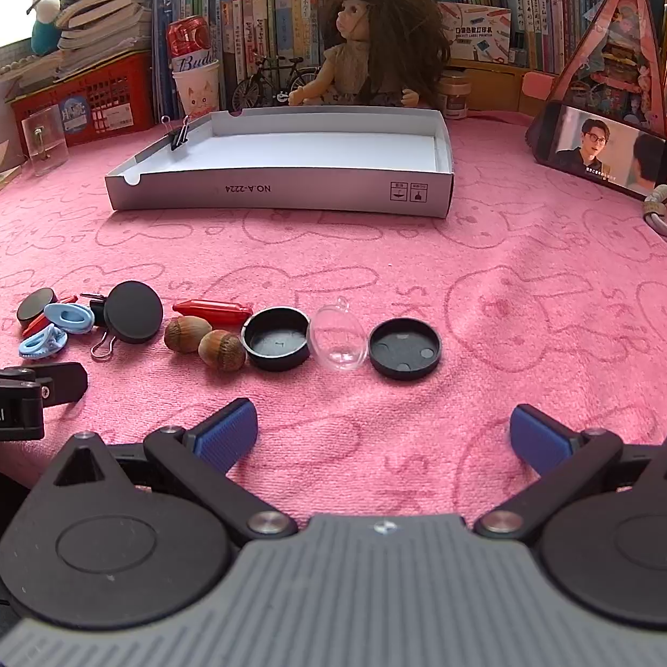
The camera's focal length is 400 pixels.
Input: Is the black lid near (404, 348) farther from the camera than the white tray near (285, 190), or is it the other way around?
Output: white tray
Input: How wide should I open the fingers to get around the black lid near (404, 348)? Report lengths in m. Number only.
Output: 0.034
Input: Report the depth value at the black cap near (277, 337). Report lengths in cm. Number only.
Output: 18.7
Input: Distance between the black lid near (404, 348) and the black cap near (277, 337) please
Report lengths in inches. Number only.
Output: 2.4
